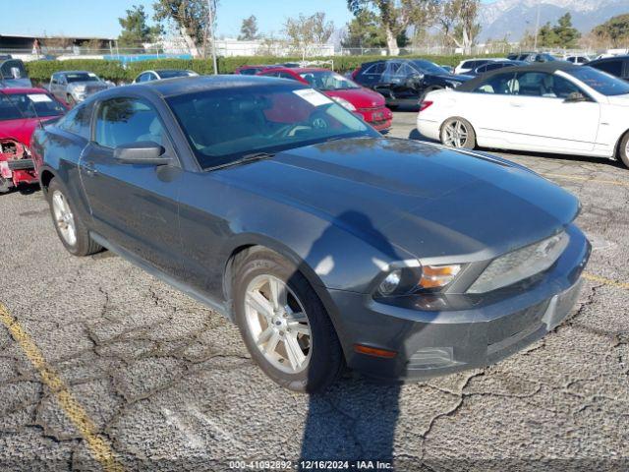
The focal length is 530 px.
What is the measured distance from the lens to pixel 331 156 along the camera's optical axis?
128 inches

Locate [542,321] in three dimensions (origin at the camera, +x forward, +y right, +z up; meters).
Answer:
(2.51, 1.09, -0.41)

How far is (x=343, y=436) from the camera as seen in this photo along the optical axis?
2.47 metres

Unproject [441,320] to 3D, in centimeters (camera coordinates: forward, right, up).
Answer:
(223, 54, -36)

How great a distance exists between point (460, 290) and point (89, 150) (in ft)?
10.4

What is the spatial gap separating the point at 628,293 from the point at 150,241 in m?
3.35

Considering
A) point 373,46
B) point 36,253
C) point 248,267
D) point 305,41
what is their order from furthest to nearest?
point 373,46 → point 305,41 → point 36,253 → point 248,267

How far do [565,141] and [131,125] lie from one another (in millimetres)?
6254

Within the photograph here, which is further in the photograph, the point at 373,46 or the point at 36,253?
the point at 373,46

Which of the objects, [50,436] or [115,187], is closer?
[50,436]

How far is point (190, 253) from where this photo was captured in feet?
10.4

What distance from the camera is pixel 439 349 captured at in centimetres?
230

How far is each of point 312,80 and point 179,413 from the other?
35.4ft

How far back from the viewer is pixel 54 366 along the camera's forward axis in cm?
317

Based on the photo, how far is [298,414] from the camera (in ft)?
8.64

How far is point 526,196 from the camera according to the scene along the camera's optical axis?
2.79 metres

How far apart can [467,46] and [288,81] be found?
53.4m

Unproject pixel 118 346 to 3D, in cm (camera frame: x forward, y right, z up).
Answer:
(334, -125, -70)

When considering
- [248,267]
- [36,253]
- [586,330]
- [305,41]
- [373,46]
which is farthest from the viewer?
[373,46]

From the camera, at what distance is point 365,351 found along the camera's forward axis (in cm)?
236

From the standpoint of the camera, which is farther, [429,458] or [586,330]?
[586,330]

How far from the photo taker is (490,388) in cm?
277

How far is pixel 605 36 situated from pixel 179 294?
76092mm
